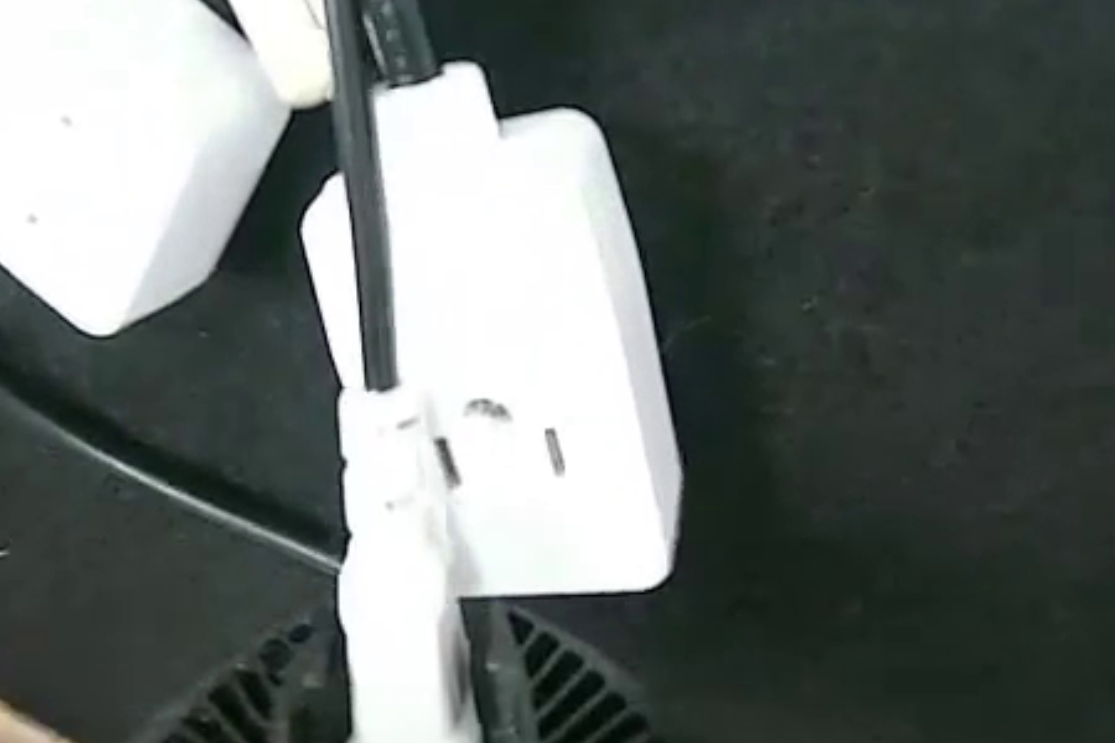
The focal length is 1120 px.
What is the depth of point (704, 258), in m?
0.119
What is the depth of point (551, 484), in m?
0.121
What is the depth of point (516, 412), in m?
0.117
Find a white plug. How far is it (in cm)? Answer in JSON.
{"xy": [526, 333], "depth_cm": 11.1}
